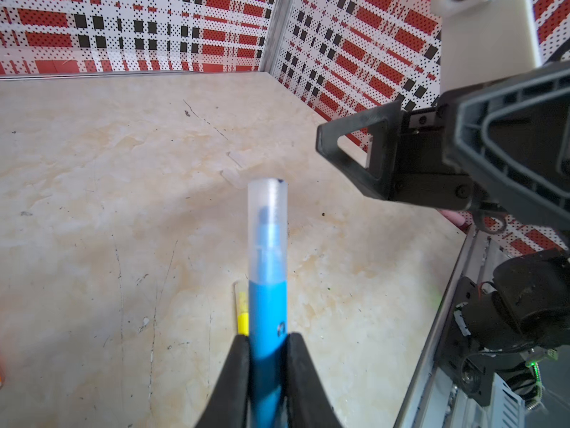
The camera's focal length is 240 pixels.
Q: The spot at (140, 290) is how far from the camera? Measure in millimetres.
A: 251 millimetres.
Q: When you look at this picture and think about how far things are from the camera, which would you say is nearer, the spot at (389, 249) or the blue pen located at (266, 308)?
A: The blue pen located at (266, 308).
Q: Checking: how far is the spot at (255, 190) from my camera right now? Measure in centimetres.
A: 8.2 centimetres.
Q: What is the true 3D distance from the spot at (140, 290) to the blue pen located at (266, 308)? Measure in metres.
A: 0.235 metres.
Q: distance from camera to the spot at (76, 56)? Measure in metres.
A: 0.459 metres.
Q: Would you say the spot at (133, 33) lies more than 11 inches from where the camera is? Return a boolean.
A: True
